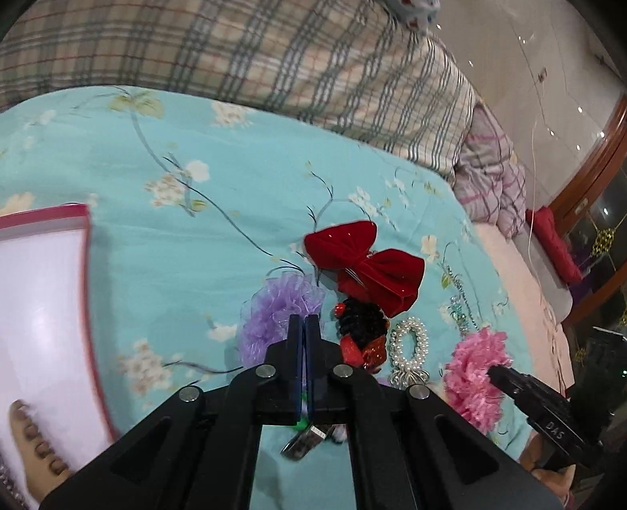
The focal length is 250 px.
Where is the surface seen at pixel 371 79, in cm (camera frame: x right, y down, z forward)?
(11.7, -34.1, 38.5)

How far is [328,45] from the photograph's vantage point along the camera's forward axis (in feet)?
0.997

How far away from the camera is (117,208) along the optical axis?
0.182 meters

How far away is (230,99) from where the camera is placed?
0.998ft

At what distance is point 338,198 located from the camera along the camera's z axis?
1.064 ft

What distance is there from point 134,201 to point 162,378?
0.169m

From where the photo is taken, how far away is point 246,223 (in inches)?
10.00

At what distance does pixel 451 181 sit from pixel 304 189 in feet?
1.801

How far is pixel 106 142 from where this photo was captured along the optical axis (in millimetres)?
180

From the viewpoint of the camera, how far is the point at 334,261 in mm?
253

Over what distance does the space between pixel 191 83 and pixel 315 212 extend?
258mm

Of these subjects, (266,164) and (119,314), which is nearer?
(119,314)

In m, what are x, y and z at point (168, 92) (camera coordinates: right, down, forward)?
(-0.190, -0.219, 0.236)

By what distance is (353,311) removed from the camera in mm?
232

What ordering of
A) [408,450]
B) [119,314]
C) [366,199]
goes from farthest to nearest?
[366,199]
[119,314]
[408,450]

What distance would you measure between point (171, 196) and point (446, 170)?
66.6cm

